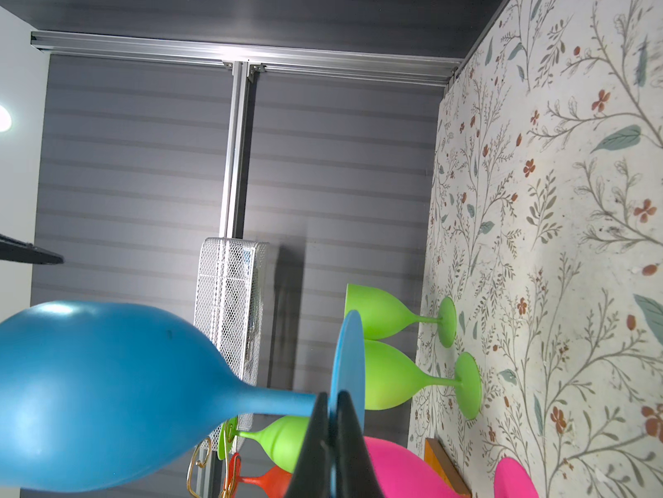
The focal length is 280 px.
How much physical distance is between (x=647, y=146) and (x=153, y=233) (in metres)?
0.79

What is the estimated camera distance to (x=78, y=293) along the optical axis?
67.9cm

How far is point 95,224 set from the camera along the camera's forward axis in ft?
2.20

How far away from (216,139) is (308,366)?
54.6cm

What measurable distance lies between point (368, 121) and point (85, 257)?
29.18 inches

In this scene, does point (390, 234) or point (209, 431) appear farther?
point (390, 234)

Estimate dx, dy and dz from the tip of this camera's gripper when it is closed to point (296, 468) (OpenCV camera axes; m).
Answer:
(-0.008, -0.004, -0.029)

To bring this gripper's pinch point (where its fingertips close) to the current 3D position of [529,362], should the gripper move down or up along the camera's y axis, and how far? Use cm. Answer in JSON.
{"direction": "down", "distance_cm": 4.5}

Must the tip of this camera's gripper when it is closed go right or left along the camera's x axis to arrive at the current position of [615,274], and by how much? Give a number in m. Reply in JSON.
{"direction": "right", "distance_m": 0.185}

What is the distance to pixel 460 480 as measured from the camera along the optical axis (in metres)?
0.35

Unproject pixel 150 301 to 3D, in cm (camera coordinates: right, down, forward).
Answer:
(-43.7, 11.9, 67.2)

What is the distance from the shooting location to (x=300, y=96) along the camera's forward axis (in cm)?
65.0

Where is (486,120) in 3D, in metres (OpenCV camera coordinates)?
(0.209, -0.161, 0.375)

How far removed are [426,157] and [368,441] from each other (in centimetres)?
55.8

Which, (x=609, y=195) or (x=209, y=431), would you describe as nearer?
(x=209, y=431)

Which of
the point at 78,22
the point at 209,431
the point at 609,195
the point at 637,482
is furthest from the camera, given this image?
the point at 78,22

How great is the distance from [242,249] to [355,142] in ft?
1.12

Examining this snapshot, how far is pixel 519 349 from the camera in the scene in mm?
269

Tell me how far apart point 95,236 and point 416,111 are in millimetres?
810

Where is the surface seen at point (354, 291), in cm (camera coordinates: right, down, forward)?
(3.7, 6.2, 43.6)

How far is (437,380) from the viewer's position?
0.36 m

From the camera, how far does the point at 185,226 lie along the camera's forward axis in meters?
0.66

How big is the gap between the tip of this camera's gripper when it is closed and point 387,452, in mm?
206

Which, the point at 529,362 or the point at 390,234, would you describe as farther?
the point at 390,234

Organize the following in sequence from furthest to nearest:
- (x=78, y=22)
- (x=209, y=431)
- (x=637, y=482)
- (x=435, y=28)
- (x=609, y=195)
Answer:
(x=78, y=22), (x=435, y=28), (x=609, y=195), (x=637, y=482), (x=209, y=431)

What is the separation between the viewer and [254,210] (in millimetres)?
661

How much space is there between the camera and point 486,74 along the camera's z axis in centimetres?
39.1
